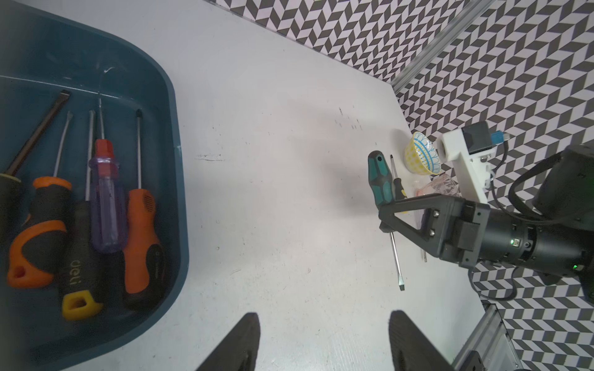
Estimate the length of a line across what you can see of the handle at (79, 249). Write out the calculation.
Real size ≈ 8.7 cm
Opposite edges: (77, 202), (83, 318)
Size in the image = √((83 − 77)² + (318 − 202)²) = 116 px
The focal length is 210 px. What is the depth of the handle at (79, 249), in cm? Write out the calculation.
Distance = focal length × real size ÷ size in the image = 210 × 8.7 ÷ 116 = 15.7 cm
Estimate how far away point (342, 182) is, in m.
0.41
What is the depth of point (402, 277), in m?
0.41
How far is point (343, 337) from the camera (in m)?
0.30
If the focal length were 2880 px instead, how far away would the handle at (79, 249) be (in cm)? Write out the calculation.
Distance = focal length × real size ÷ size in the image = 2880 × 8.7 ÷ 116 = 216.0 cm
